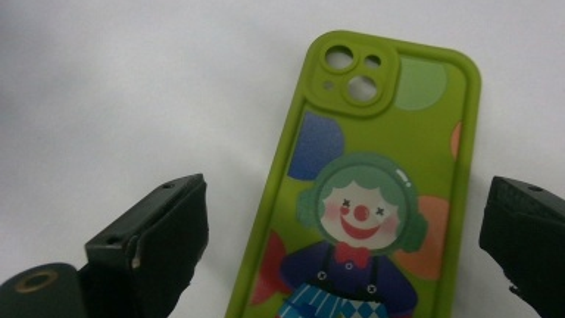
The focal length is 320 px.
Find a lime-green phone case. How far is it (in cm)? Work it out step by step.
Pixel: (345, 286)
Edge pixels: (265, 187), (463, 219)
Span in the image = sqrt((463 - 265)^2 + (219 - 187)^2) = 201 px
Real span ≈ 7.5 cm
Depth = focal length * real span / span in the image = 320 * 7.5 / 201 = 11.9 cm
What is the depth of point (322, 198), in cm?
12.3
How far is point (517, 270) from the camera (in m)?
0.08
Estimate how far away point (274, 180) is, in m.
0.13
